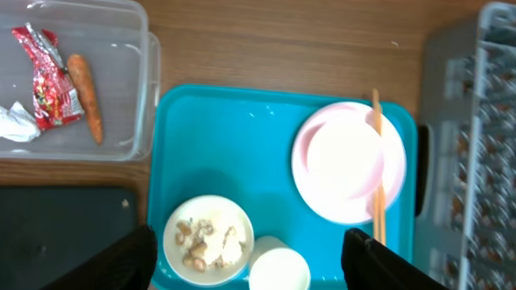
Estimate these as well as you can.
The vertical direction in the picture that takes the teal tray at pixel [227, 129] to the bowl at pixel [206, 207] is down.
Horizontally, the gripper falls on this side of the bowl at pixel [206, 207] in the photo: right
Increasing the gripper's distance from the teal tray at pixel [227, 129] requires a lateral move to the right.
